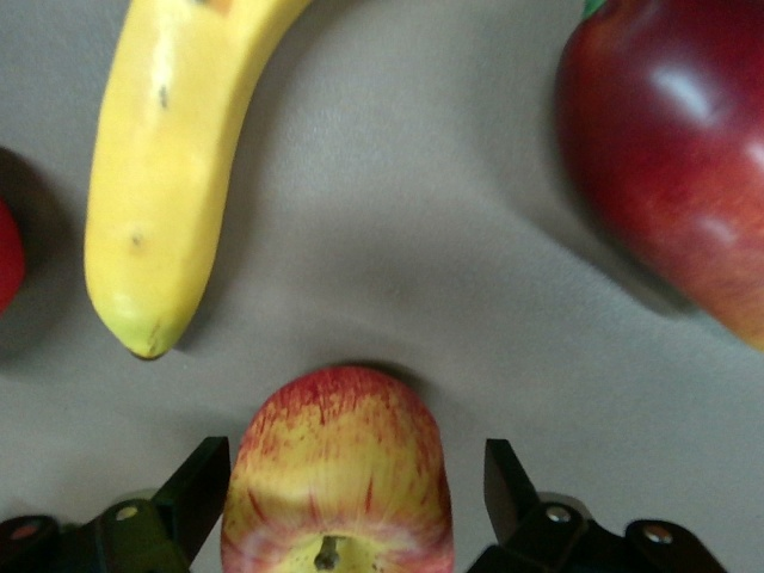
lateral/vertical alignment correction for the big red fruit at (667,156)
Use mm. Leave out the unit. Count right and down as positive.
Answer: [+77, -99]
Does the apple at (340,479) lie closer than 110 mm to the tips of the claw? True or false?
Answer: true
